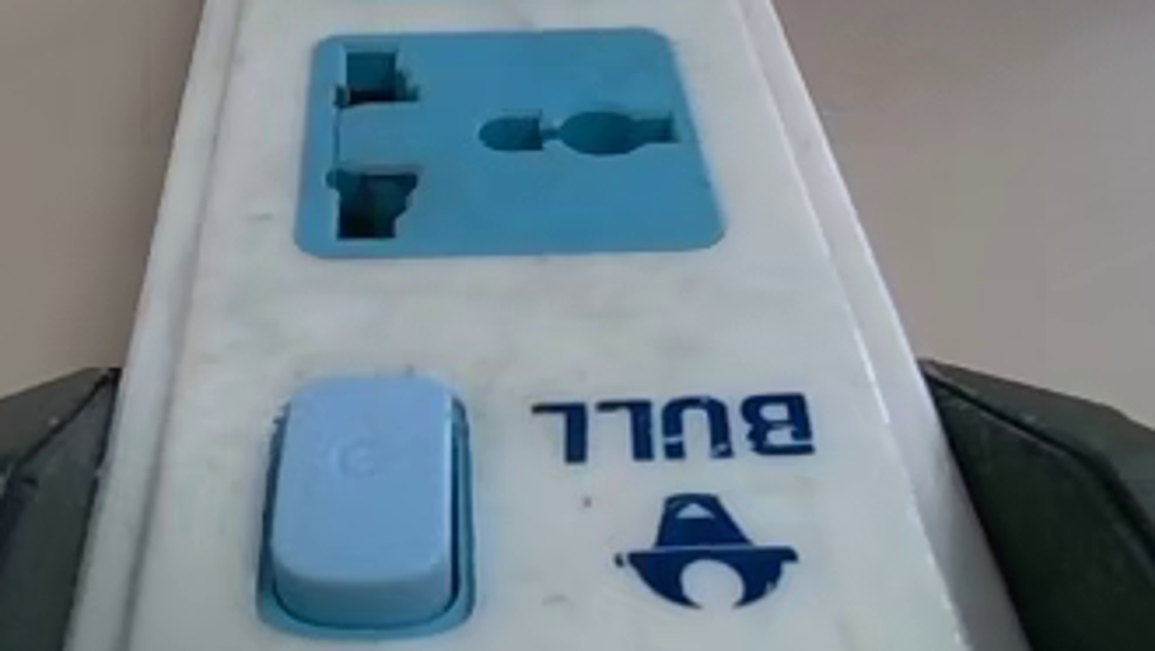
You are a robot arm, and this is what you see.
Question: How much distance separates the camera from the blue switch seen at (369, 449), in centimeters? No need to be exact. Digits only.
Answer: 8

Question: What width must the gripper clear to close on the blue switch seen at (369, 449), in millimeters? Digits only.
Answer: 12

